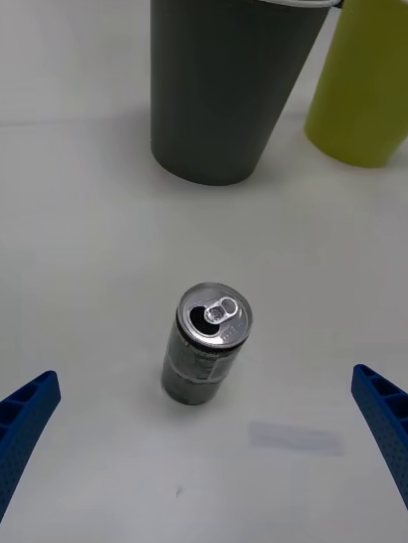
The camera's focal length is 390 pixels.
Find a can and give the pixel.
=> (207, 344)
Could you estimate how much farther point (15, 54) is from the camera than point (99, 243) in m?
=> 0.220m
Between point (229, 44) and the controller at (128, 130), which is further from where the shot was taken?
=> not in this picture
